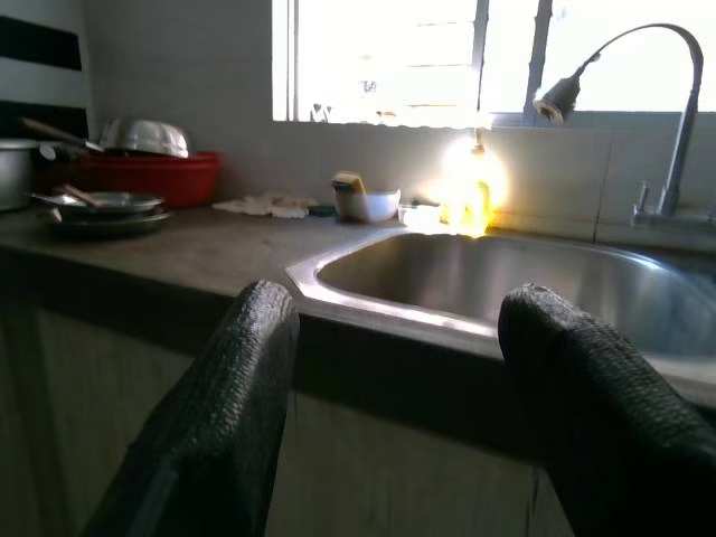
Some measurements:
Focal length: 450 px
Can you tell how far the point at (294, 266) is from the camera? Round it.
54 cm
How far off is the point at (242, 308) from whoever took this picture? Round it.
8 cm
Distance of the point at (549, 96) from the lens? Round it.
57 cm
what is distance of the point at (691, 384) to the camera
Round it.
30 cm
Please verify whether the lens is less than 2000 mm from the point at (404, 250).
yes
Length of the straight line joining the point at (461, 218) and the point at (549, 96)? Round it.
29 cm
